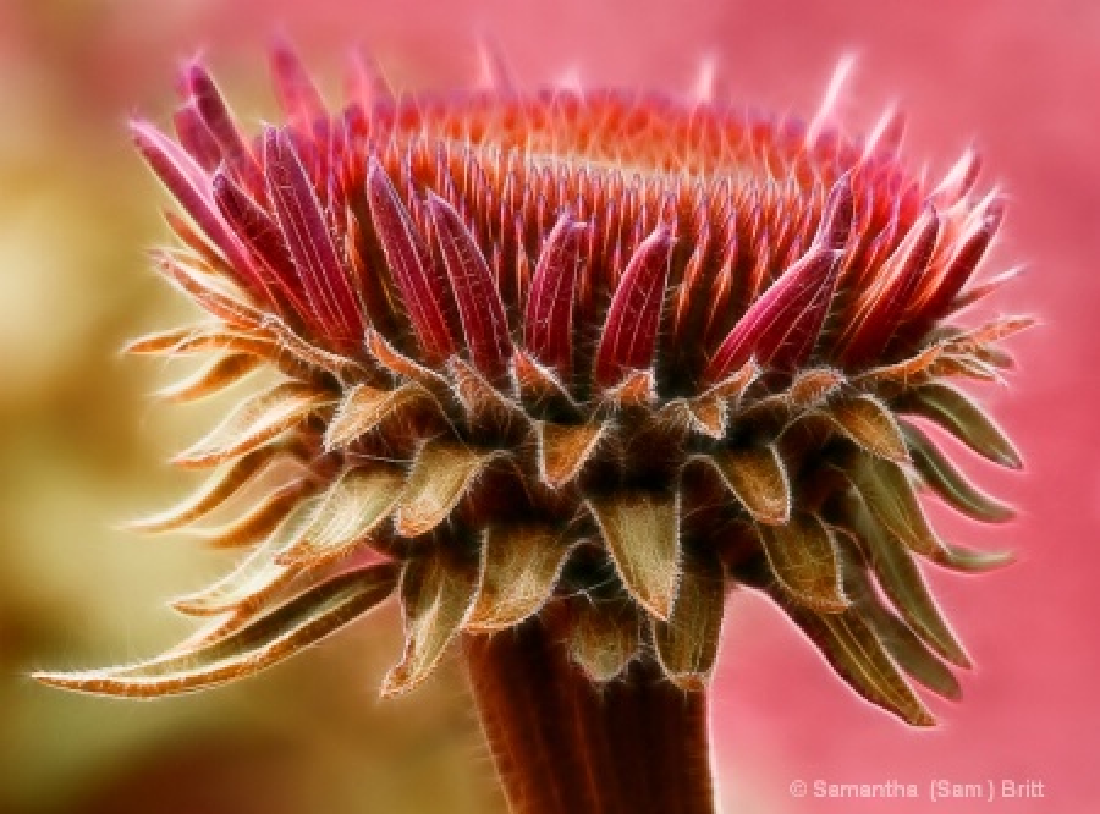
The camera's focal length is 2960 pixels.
Question: longest dimension the curled sepal tip at column 243, row 641
Answer in cm. A rough figure will do. Format: JSON
Answer: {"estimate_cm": 1}

Question: Say the depth of the curled sepal tip at column 243, row 641. Answer in cm. A rough figure will do. Format: JSON
Answer: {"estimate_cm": 9}

